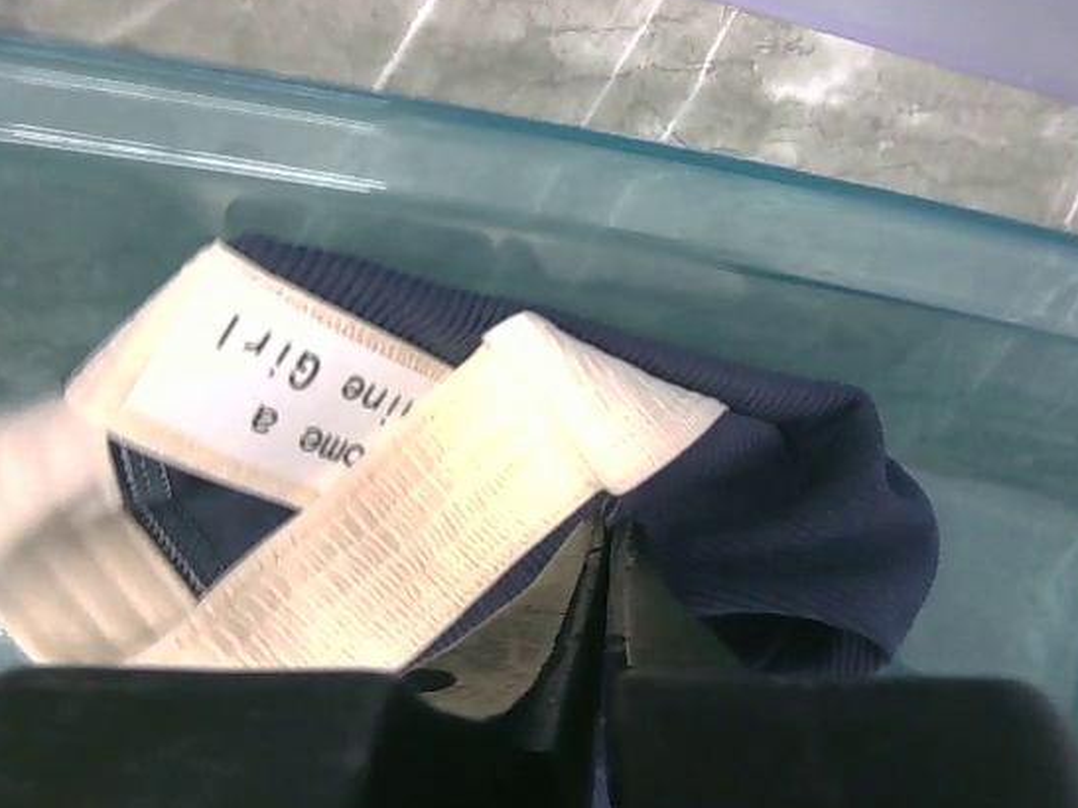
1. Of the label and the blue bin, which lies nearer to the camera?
label
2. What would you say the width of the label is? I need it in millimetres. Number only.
46
